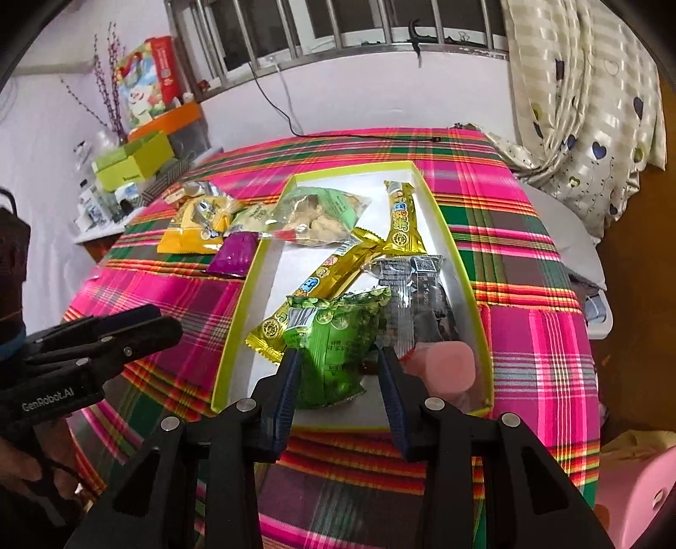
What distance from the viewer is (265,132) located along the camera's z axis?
747 mm

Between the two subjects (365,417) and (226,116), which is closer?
(365,417)

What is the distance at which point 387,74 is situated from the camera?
0.522m

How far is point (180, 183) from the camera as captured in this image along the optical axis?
1.836 ft

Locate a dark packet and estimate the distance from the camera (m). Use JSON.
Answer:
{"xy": [418, 295], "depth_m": 0.158}

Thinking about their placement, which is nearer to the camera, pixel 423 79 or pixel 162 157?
pixel 423 79

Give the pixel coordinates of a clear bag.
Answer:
(321, 216)

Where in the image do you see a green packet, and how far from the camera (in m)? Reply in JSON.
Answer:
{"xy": [333, 333], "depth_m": 0.130}

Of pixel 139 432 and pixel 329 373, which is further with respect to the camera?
pixel 139 432

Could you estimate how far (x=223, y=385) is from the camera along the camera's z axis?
0.141m

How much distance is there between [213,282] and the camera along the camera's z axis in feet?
0.820

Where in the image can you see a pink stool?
(633, 485)

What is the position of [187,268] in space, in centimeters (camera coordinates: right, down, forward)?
(-18.1, -2.3, 27.8)

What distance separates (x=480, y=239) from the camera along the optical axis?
0.219 m

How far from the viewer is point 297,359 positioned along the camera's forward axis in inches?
4.34

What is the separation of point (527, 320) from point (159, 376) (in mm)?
308

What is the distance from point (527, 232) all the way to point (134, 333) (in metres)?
0.337

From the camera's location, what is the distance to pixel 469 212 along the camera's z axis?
249 millimetres

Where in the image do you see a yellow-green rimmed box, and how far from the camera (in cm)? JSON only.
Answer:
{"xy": [236, 321], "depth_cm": 16.8}

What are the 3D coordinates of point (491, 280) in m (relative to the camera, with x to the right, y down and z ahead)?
(0.126, -0.006, 0.186)

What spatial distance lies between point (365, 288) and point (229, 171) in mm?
474

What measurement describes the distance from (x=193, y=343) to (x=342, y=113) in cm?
73.4
